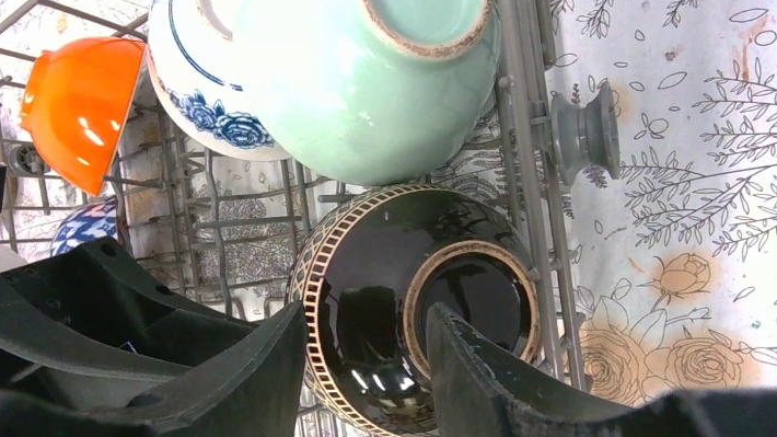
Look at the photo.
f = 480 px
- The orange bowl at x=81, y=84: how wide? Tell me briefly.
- That'd be about 6.9 centimetres.
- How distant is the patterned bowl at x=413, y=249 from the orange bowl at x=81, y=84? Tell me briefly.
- Somewhere around 25.9 centimetres.
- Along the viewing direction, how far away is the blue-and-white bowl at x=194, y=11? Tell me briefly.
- That's 20.5 centimetres.
